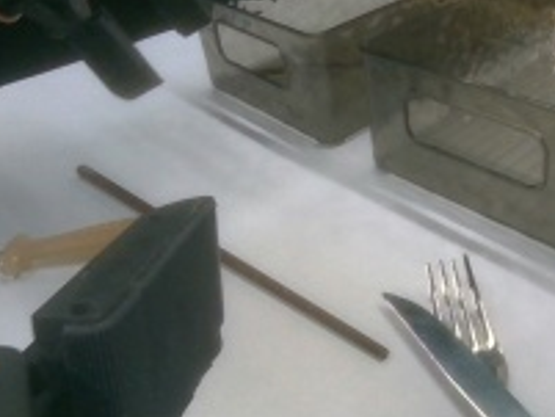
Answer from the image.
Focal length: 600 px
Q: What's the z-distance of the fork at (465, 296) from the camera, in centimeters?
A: 26 centimeters
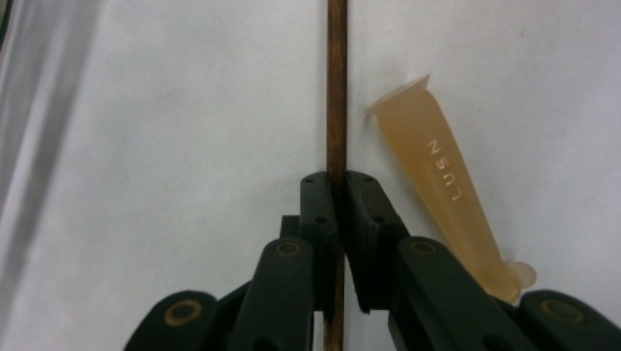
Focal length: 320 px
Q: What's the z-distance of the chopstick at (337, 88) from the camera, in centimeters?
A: 10 centimeters
